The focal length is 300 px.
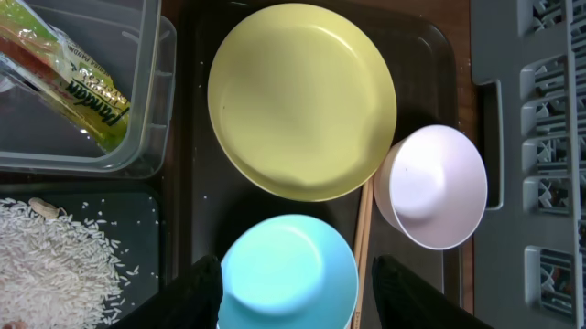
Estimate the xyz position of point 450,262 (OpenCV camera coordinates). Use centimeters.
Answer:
(17.8, 11.2, 33.8)

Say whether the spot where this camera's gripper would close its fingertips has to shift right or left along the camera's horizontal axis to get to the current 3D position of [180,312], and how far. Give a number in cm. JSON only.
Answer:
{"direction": "left", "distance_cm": 2.4}

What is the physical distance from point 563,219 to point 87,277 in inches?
16.29

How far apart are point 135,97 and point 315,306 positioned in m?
0.23

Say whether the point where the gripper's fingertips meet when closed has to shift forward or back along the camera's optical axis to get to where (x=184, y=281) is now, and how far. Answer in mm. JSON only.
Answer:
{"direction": "back", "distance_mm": 23}

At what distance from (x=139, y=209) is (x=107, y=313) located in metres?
0.08

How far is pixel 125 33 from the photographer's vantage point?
246 millimetres

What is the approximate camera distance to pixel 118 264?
9.30 inches

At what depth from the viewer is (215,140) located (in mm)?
265

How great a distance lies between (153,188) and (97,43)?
0.13m

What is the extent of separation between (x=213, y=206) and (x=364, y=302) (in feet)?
0.60

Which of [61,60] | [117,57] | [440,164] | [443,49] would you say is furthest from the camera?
[443,49]

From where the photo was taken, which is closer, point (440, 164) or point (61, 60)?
point (61, 60)

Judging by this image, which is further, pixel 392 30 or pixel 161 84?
pixel 392 30

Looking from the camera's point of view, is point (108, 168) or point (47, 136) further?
point (47, 136)

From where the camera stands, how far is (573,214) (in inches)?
10.56

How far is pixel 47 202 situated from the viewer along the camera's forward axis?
22.3 cm

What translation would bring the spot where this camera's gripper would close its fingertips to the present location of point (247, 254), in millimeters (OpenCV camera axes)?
(-42, 46, 171)

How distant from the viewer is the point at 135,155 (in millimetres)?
156

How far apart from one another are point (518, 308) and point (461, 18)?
339mm

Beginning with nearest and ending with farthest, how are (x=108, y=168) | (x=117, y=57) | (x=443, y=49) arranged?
(x=108, y=168)
(x=117, y=57)
(x=443, y=49)

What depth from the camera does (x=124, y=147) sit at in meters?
0.15

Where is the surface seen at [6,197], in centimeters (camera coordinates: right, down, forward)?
(-21.1, 2.4, 21.5)

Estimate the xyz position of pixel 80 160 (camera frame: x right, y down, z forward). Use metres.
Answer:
(-0.107, -0.002, 0.146)

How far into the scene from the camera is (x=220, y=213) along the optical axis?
0.26 m

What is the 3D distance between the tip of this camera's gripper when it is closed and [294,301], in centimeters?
20.5

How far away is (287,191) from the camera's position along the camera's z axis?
275 mm
